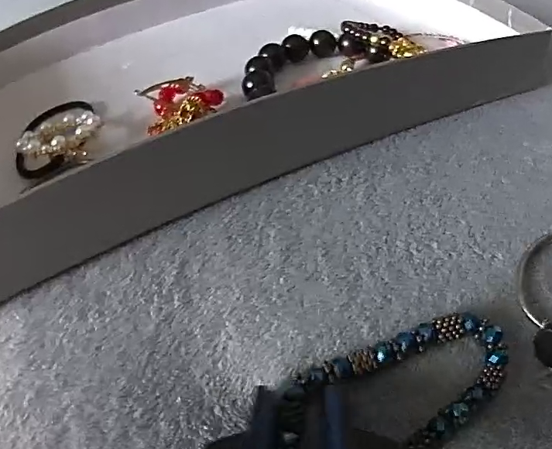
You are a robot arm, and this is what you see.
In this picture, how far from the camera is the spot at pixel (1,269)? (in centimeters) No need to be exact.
It's 13 cm away.

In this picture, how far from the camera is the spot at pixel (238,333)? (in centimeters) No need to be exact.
It's 13 cm away.

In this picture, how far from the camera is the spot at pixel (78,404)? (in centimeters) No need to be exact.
It's 12 cm away.

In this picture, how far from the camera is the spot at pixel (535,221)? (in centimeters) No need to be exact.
It's 16 cm away.

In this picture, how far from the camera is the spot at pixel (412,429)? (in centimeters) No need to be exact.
It's 11 cm away.

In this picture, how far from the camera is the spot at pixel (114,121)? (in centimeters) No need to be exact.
It's 21 cm away.

